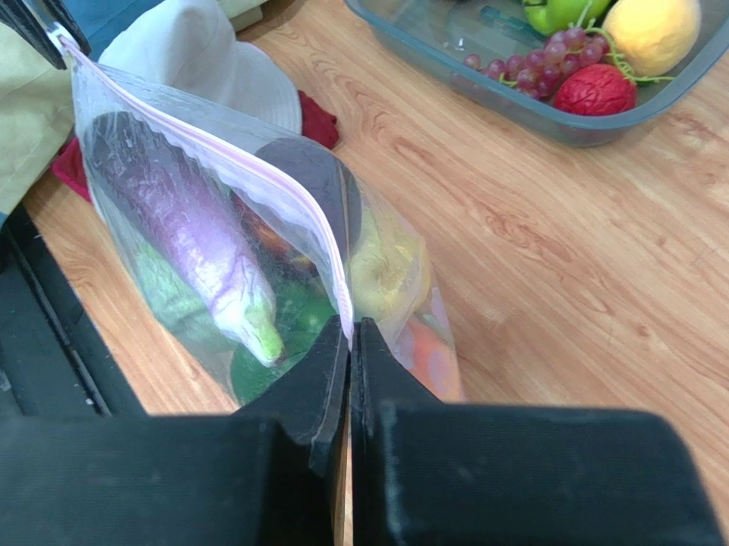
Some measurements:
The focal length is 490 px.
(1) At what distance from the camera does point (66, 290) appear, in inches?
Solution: It's about 20.6 in away.
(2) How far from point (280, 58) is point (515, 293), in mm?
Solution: I get 394 mm.
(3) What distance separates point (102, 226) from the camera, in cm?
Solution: That's 54.1 cm.
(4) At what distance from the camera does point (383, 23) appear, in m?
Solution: Maybe 0.480 m.
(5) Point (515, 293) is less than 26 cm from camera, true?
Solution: nope
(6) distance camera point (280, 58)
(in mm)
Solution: About 588 mm.
